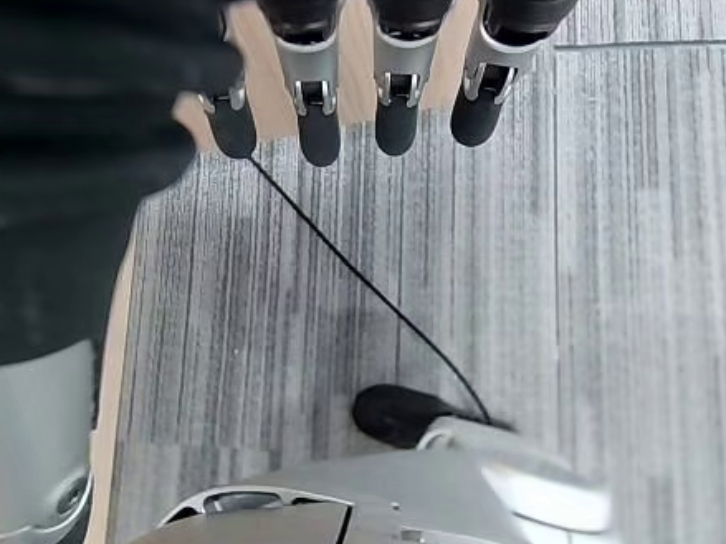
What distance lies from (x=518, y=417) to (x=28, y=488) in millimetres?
592

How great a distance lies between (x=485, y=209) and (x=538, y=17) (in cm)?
53.3

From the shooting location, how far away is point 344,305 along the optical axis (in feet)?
2.03

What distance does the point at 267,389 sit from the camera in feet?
1.99

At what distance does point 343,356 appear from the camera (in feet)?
2.00

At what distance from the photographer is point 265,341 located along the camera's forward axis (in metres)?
0.61

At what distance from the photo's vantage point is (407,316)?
619 millimetres

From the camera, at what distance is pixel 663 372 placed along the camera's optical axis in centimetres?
61.1

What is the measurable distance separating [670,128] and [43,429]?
0.74m

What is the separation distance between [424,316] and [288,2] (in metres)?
0.54

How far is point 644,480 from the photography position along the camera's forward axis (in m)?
0.59

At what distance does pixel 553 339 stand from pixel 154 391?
1.537ft

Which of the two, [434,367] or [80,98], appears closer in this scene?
[80,98]

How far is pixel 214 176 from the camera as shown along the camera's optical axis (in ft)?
2.10

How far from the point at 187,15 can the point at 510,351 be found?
60.2 centimetres

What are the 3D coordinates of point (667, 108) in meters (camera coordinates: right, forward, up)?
(0.353, 0.658, 0.193)

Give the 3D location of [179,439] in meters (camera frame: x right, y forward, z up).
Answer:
(-0.219, 0.601, -0.199)

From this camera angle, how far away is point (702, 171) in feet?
2.12

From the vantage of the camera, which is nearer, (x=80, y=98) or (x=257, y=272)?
(x=80, y=98)

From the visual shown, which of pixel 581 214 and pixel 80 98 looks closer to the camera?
pixel 80 98

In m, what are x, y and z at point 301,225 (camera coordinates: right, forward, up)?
(-0.076, 0.633, 0.058)
